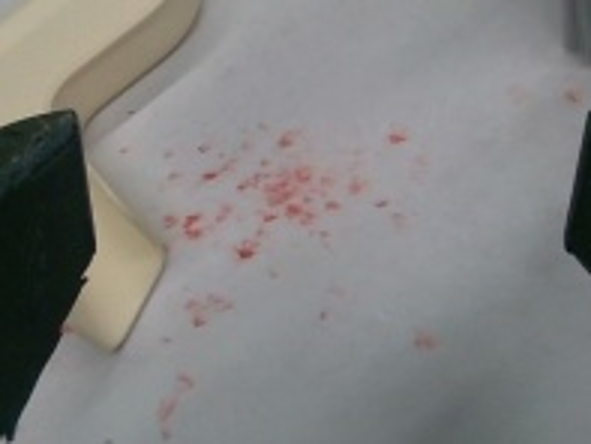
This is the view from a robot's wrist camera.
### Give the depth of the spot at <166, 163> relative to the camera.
The camera is separated from the spot at <166, 163> by 20 centimeters.

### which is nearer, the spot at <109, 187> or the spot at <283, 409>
Of the spot at <109, 187> and the spot at <283, 409>, the one in front from the camera's view is the spot at <283, 409>.

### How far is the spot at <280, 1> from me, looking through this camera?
Seen from the camera, the spot at <280, 1> lies at a depth of 22 centimeters.

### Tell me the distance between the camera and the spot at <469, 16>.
Judging by eye, the spot at <469, 16> is 19 centimeters from the camera.

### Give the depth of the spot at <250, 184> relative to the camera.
The distance between the lens and the spot at <250, 184> is 18 centimeters.

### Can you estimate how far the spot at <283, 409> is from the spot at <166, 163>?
Between the spot at <166, 163> and the spot at <283, 409>, the distance is 9 centimeters.

